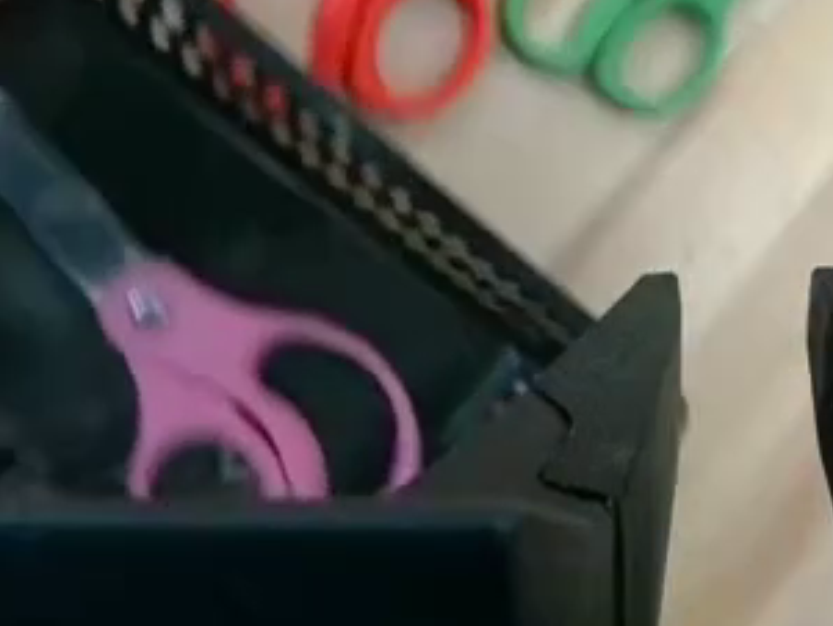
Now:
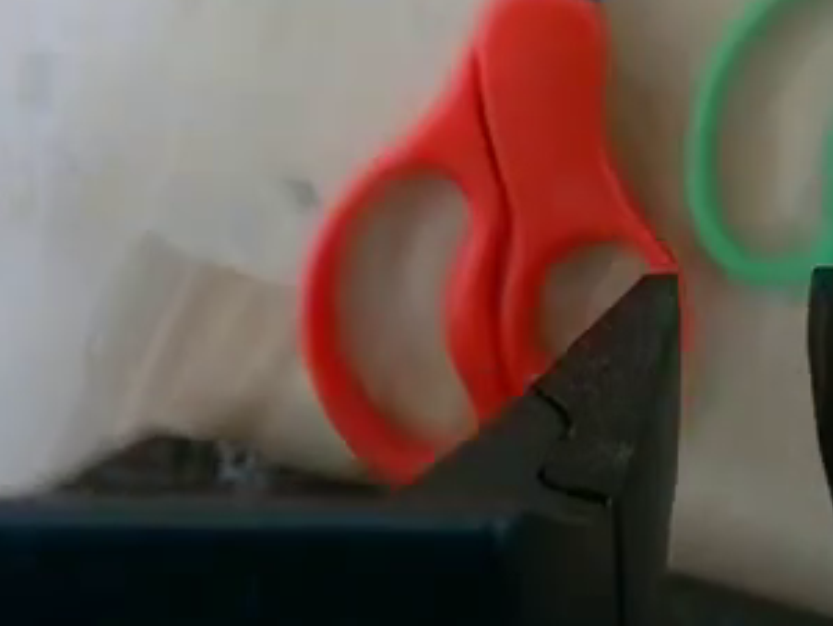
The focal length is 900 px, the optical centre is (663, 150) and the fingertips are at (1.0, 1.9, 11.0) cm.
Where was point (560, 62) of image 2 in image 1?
out of view
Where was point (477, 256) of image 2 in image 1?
out of view
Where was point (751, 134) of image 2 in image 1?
out of view
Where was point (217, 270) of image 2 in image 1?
out of view
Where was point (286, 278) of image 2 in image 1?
out of view
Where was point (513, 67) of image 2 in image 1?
out of view
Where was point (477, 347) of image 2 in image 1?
[341, 24]
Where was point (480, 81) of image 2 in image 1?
out of view
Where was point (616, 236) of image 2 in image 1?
out of view
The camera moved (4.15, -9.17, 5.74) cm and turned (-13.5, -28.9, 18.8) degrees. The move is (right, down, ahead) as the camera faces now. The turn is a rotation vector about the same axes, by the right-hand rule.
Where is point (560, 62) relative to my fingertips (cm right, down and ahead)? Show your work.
Same point in image 1: out of view, so can't triangulate
Depth by eye: about 11.6 cm
Right of the camera = (x - centre x) * depth / focal length = (560 - 663) * 11.6 / 900 = -1.3 cm
Down from the camera = (y - centre y) * depth / focal length = (62 - 150) * 11.6 / 900 = -1.1 cm
Offset = (right, down, depth) - fingertips = (-1.3, -1.1, 11.6) - (1.0, 1.9, 11.0) = (-2.3, -3.0, 0.6) cm
Between the fingers? no
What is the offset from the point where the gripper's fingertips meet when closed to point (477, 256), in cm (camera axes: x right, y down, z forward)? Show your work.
Same point in image 1: out of view, so can't triangulate
Depth by eye: about 12.3 cm
Right of the camera = (x - centre x) * depth / focal length = (477 - 663) * 12.3 / 900 = -2.5 cm
Down from the camera = (y - centre y) * depth / focal length = (256 - 150) * 12.3 / 900 = 1.4 cm
Offset = (right, down, depth) - fingertips = (-2.5, 1.4, 12.3) - (1.0, 1.9, 11.0) = (-3.5, -0.5, 1.3) cm
Between the fingers? maybe
